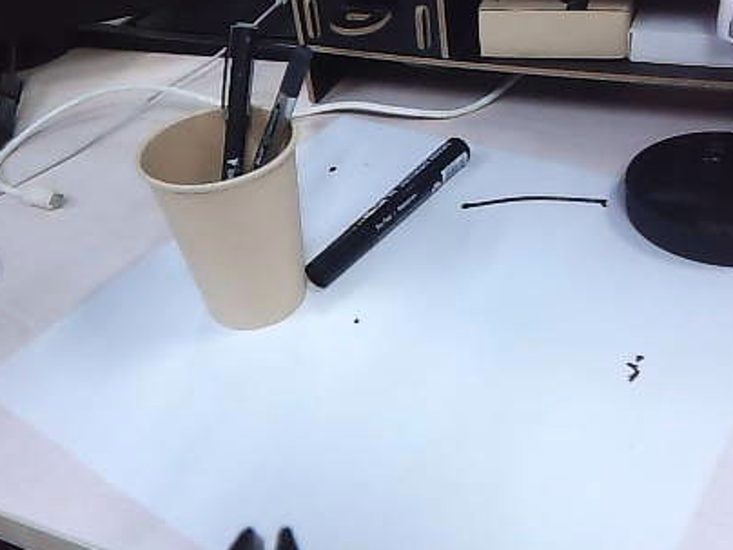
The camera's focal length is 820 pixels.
(1) What's the depth to the white paper sheet located at 449,403? Use a full sentence.
Solution: The estimated depth of the white paper sheet located at 449,403 from the camera is 359 mm.
(2) Does the thick black marker located at 387,213 lie beyond 800 mm of the camera? Return a boolean.
Solution: False
(3) Tell me if the point at 325,538 is farther away than the plain paper cup located at 233,233. Return a boolean.
Solution: False
(4) is the point at 387,66 more distant from the lens than the black round disc located at 728,195
Return a boolean.
Solution: True
